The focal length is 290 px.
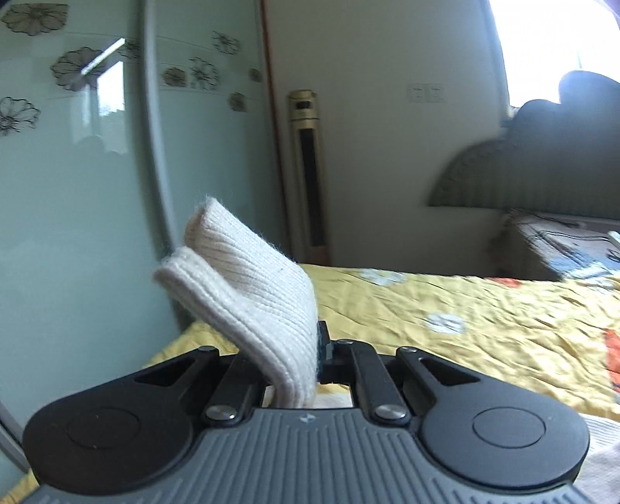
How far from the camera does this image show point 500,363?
332 mm

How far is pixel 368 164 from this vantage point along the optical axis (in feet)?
4.186

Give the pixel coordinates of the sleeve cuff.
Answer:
(248,295)

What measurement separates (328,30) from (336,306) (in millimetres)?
1325

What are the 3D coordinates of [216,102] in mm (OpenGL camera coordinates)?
(-340, 582, -935)

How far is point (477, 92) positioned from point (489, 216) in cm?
58.9

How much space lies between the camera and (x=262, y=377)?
0.077 meters

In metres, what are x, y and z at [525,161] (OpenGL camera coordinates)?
(1.004, 0.441, -0.999)

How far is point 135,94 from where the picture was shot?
0.620m

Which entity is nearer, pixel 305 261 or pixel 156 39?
pixel 156 39

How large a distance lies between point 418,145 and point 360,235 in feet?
1.711

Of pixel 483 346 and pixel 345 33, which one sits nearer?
pixel 483 346

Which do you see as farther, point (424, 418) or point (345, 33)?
point (345, 33)

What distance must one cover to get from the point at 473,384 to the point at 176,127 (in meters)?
0.959

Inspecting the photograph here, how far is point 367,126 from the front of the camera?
1220 mm

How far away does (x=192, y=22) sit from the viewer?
716 mm

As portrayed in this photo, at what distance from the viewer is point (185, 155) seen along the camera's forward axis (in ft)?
2.748

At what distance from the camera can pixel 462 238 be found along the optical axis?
4.080 ft
